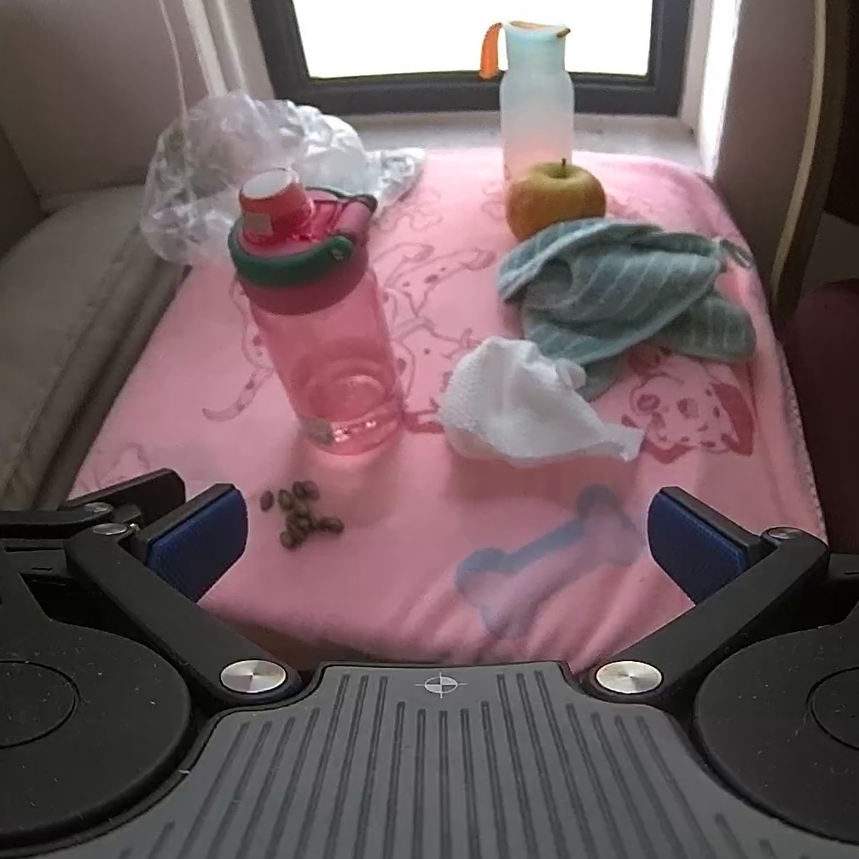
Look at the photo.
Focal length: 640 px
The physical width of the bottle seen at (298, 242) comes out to 6.8 cm.
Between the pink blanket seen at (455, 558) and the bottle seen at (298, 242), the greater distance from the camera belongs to the pink blanket.
